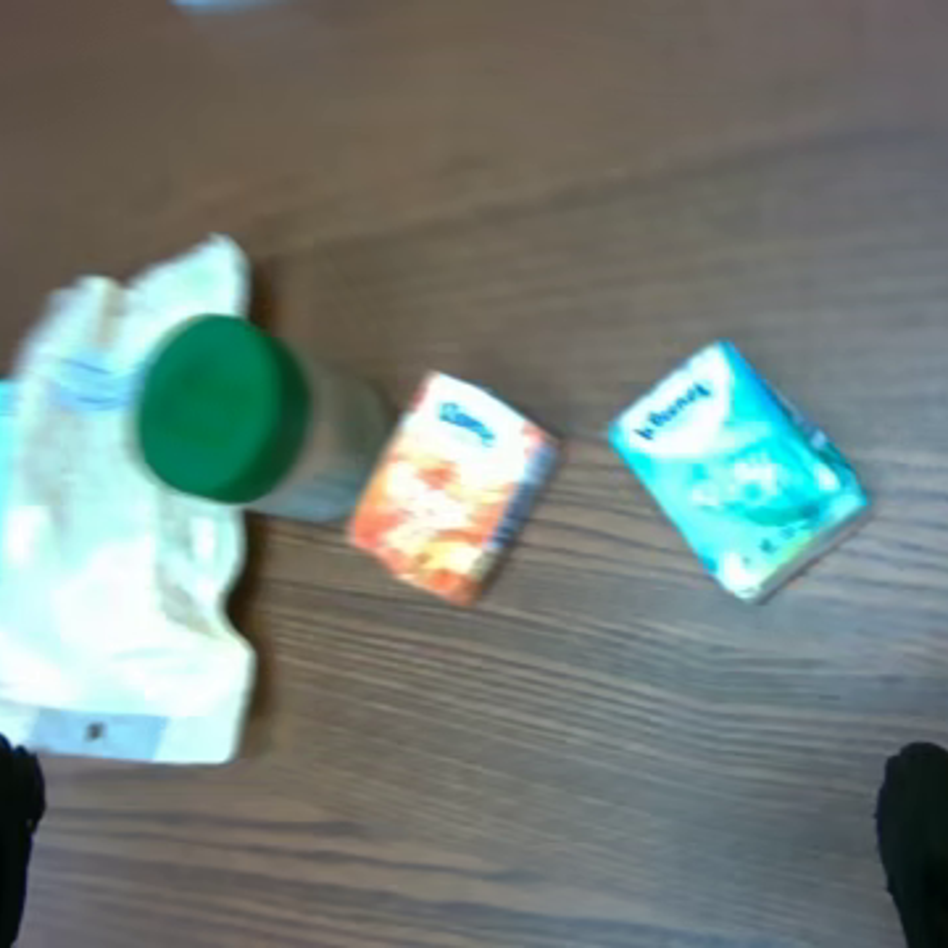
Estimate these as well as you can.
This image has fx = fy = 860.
Along the camera's viewing axis, the teal packet is 27.3 centimeters out.
Side to side, the width of the teal packet is about 7.5 centimeters.
